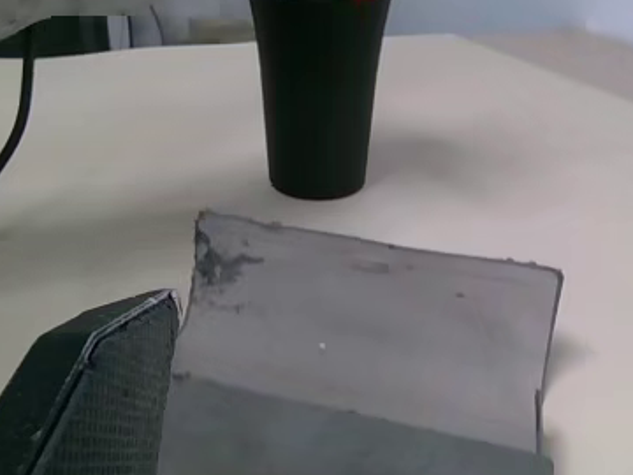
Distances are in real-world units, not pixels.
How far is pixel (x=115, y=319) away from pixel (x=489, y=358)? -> 20.5 centimeters
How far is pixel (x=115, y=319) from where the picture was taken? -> 8.1 centimeters
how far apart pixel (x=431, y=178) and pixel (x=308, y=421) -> 27.2 centimeters
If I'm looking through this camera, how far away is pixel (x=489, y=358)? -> 26.2 centimeters
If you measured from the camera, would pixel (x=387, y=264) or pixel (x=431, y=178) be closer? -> pixel (x=387, y=264)
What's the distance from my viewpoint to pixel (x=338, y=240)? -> 27.2 centimeters
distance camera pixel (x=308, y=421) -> 20.3 centimeters
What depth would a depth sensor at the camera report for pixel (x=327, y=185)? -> 41.0 centimeters
